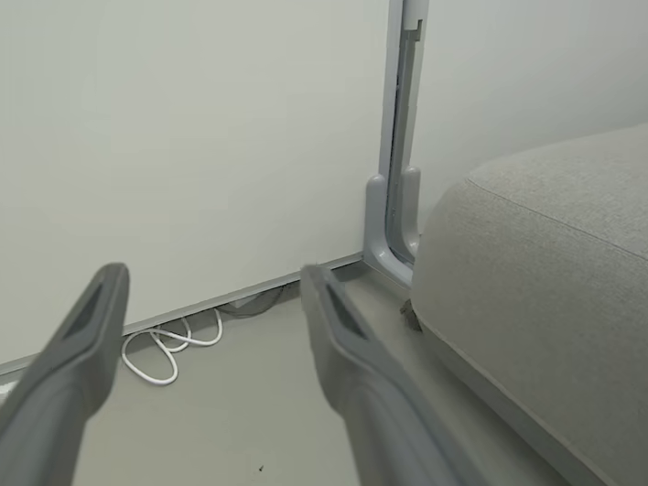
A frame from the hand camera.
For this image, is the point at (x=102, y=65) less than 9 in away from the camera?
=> No.
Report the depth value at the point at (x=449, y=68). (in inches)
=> 34 in.
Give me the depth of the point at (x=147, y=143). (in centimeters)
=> 62 cm.
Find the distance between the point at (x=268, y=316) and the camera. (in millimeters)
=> 896 mm.
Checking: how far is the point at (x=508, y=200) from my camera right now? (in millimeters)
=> 573 mm.
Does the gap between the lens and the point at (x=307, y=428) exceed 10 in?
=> Yes.
